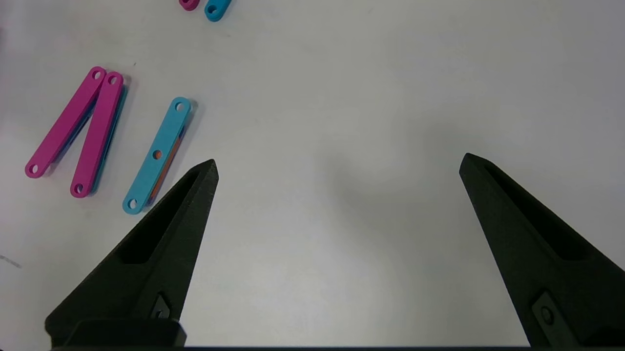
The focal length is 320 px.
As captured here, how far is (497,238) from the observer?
101mm

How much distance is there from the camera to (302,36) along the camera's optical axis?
30.8cm

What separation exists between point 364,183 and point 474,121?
10.8cm

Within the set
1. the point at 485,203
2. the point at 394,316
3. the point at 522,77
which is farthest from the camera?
the point at 522,77

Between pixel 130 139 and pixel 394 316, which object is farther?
pixel 130 139

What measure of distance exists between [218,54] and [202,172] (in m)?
0.243

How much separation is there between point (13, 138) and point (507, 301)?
497 mm

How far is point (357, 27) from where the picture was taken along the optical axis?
0.990 ft

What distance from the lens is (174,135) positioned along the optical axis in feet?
0.969

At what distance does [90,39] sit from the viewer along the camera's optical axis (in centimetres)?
34.3

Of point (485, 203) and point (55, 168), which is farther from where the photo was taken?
point (55, 168)

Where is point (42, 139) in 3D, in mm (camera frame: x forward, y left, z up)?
(330, 286, 43)

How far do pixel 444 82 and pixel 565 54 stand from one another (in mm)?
103

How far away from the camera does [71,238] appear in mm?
306

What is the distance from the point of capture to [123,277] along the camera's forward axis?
75 millimetres

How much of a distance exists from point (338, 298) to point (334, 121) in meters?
0.153

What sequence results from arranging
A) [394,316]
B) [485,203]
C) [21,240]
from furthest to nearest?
[21,240], [394,316], [485,203]

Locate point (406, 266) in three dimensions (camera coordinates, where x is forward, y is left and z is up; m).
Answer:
(0.258, -0.074, -0.071)

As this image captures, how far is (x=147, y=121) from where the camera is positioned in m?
0.315

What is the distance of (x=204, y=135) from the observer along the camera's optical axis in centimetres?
30.4

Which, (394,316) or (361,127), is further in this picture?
(361,127)

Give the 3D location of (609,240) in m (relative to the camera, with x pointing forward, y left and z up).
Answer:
(0.242, -0.225, -0.047)

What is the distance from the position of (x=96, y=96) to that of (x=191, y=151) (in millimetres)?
123
